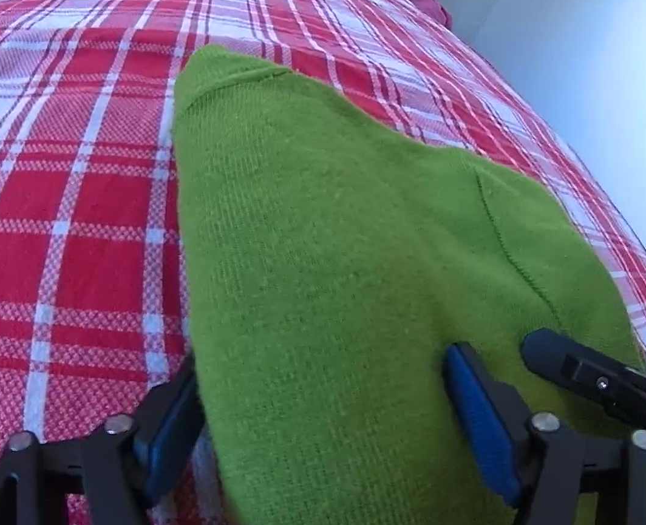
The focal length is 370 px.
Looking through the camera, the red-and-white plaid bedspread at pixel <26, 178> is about 4.9 inches away.
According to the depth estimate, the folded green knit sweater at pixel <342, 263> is 4.1 inches from the camera.
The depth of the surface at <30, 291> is 4.0 inches.
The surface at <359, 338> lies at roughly 3.7 inches from the camera.
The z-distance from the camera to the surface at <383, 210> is 5.0 inches.
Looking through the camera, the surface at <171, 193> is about 6.0 inches away.
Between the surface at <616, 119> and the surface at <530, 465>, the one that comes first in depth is the surface at <530, 465>.
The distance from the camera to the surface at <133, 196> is 5.6 inches.
